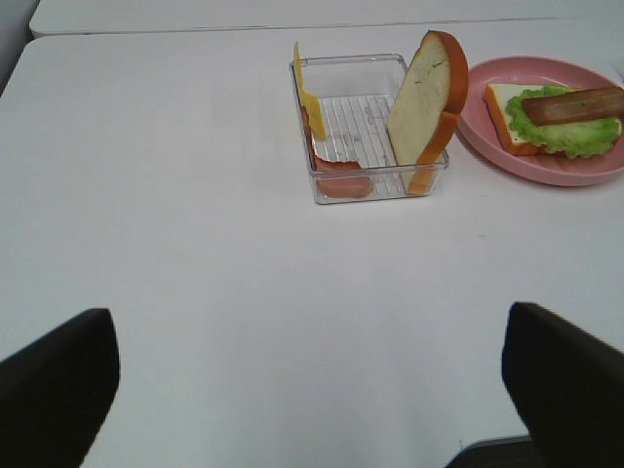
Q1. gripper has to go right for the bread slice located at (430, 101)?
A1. yes

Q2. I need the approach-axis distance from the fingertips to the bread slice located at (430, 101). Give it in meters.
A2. 0.346 m.

